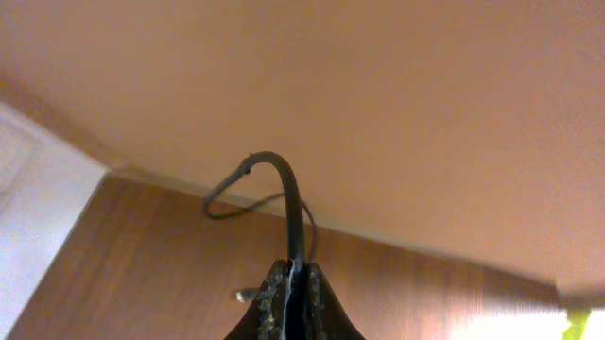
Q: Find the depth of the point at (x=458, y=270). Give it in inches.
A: From the viewpoint of this photo, the point at (x=458, y=270) is 18.1 inches away.
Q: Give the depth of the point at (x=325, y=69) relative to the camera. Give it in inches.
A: The point at (x=325, y=69) has a depth from the camera of 8.1 inches.
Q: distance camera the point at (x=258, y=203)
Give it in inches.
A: Looking through the camera, the point at (x=258, y=203) is about 21.3 inches away.
